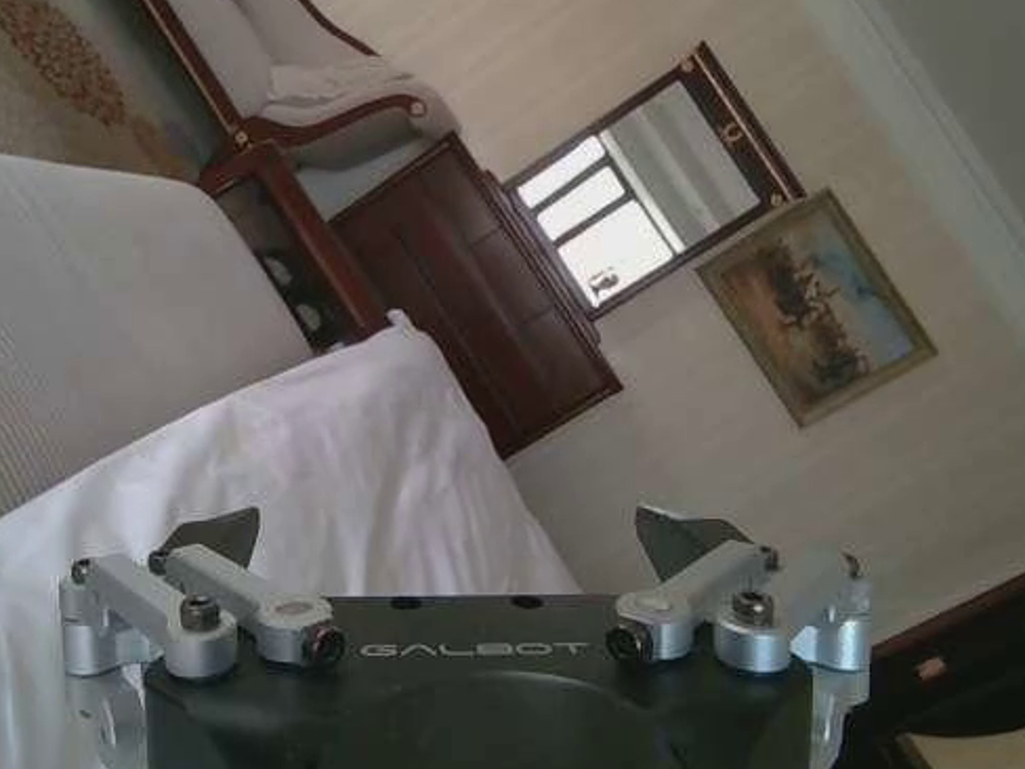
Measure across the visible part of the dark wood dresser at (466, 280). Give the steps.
Physical size ≈ 112.4 cm
Opposite edges: (395, 178), (564, 419)
Size in the image = √((564 - 395)² + (419 - 178)²) = 294 px
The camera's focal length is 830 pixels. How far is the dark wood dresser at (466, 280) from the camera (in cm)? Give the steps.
Depth = focal length · physical size / size in the image = 830 · 112.4 / 294 = 317.3 cm
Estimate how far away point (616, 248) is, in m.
3.477
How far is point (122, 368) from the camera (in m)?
0.986
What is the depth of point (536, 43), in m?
3.466
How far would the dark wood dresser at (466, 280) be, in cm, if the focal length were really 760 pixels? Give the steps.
Depth = focal length · physical size / size in the image = 760 · 112.4 / 294 = 290.6 cm
